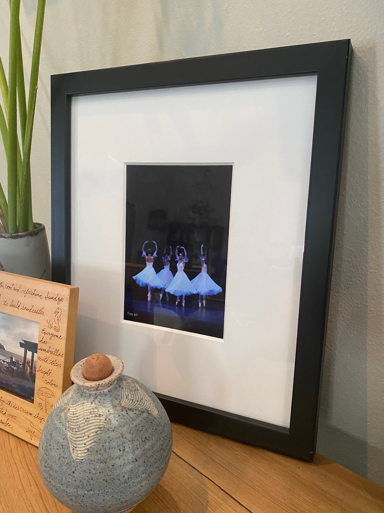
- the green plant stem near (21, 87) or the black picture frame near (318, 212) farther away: the green plant stem
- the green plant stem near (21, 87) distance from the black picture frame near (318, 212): 0.371 meters
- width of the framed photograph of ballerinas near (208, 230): 0.298 meters
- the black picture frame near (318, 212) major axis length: 0.410 meters
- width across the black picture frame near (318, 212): 0.290 meters
